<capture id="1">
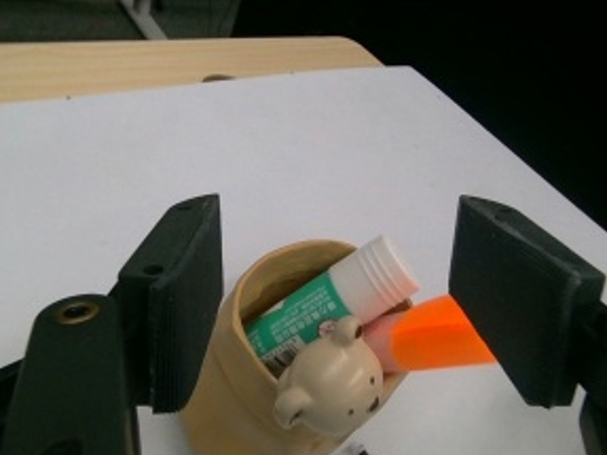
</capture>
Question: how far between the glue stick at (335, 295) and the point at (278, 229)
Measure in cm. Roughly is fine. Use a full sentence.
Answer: The 3D distance between the glue stick at (335, 295) and the point at (278, 229) comes to 13 cm.

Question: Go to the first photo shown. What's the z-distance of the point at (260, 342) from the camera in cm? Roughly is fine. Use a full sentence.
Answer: The point at (260, 342) appears at a camera distance of 17 cm.

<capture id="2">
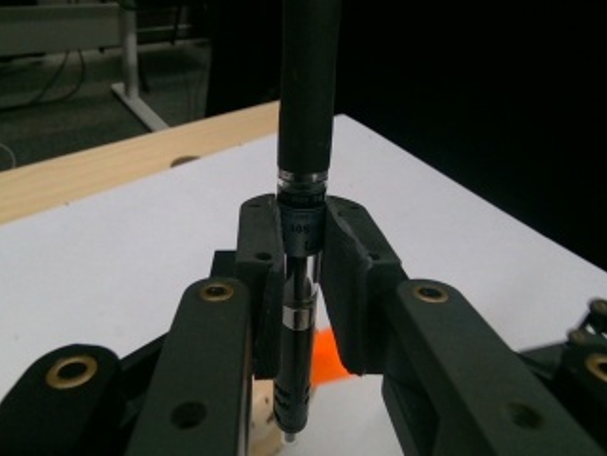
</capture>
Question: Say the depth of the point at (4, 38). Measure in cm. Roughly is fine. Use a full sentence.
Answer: As far as I can tell, the point at (4, 38) is 126 cm from the camera.

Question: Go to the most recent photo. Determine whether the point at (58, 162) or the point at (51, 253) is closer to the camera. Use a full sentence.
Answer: Weighing the point at (58, 162) against the point at (51, 253) for camera distance, the nearer is the point at (51, 253).

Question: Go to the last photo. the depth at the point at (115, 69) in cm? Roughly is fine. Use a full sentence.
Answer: Along the camera's viewing axis, the point at (115, 69) is 183 cm out.

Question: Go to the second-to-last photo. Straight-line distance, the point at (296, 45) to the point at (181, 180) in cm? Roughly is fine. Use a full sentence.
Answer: The point at (181, 180) lies at a distance from the point at (296, 45) of about 30 cm.

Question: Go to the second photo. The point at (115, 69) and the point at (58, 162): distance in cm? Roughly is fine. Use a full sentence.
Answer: The estimated distance from the point at (58, 162) to the point at (115, 69) is 168 cm.

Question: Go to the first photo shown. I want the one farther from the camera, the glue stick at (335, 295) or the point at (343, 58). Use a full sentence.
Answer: Between the glue stick at (335, 295) and the point at (343, 58), the greater distance from the camera belongs to the point at (343, 58).

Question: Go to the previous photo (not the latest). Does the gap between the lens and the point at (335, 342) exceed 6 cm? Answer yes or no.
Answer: yes

